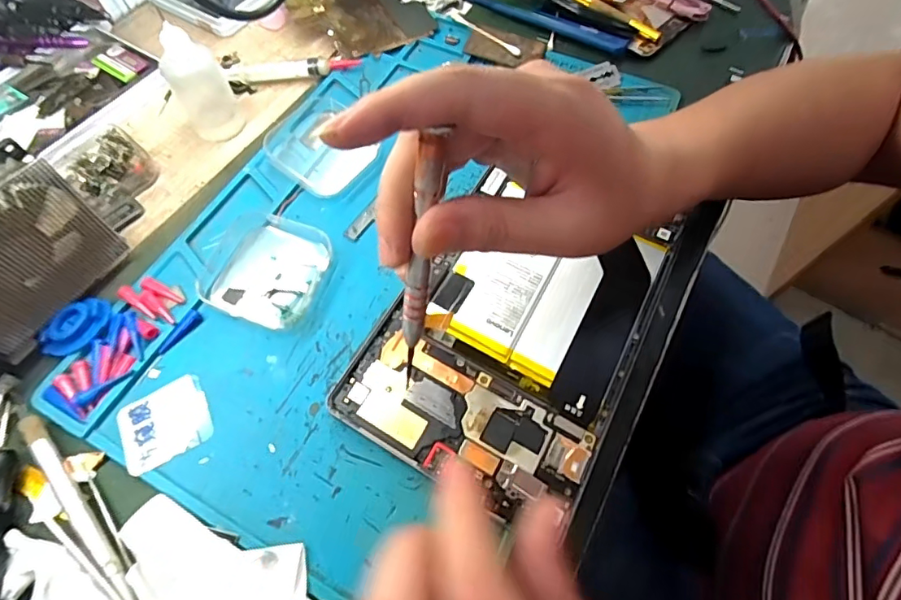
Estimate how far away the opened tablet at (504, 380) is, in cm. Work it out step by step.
Edge pixels: (722, 202), (573, 559)
Actual size ≈ 21.4 cm
Size in pixels = √((722 - 573)² + (559 - 202)²) = 387 px
Focal length ≈ 510 px
Distance from the camera = focal length × actual size / size in pixels = 510 × 21.4 / 387 = 28.2 cm
